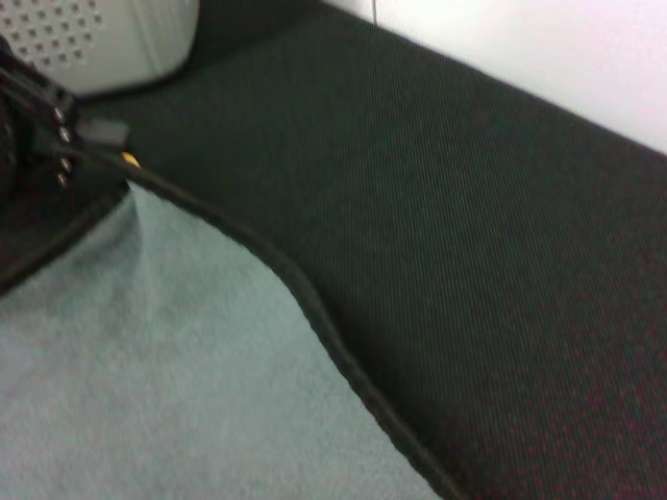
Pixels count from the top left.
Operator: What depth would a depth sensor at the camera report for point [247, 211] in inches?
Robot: 14.6
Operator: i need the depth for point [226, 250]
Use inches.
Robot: 13.6
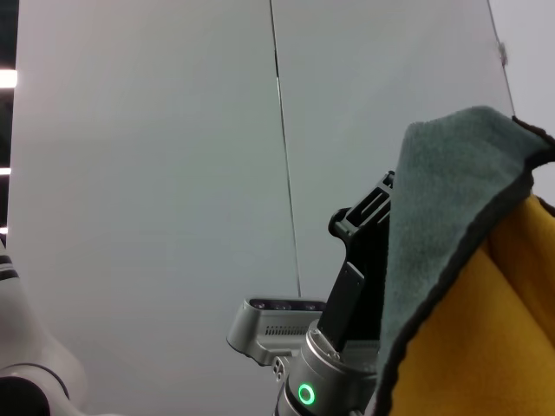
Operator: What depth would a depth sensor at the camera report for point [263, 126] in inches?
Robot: 33.8
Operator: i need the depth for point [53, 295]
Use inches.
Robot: 30.0
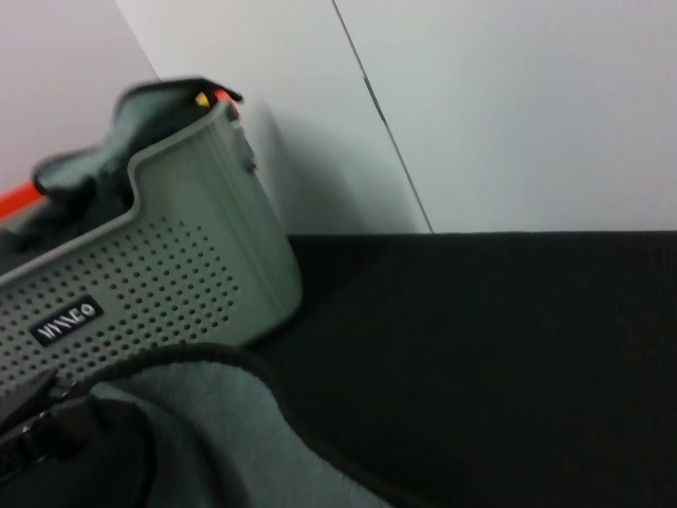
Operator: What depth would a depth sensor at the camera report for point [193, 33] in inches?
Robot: 29.3
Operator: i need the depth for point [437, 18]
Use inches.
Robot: 19.7
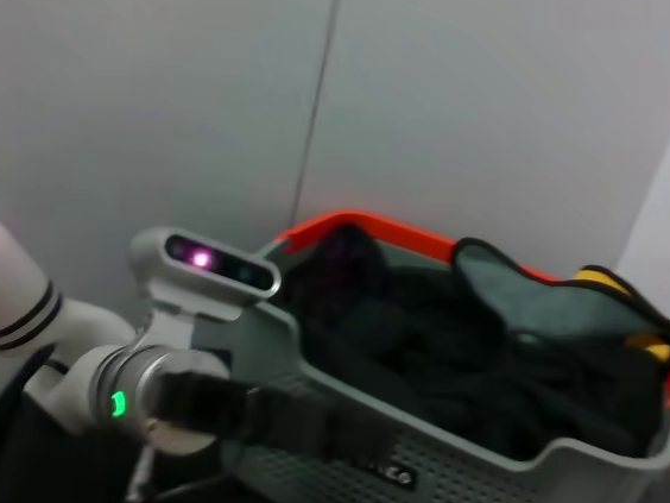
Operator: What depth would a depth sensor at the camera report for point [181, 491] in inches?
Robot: 25.9
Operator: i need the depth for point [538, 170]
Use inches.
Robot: 32.1
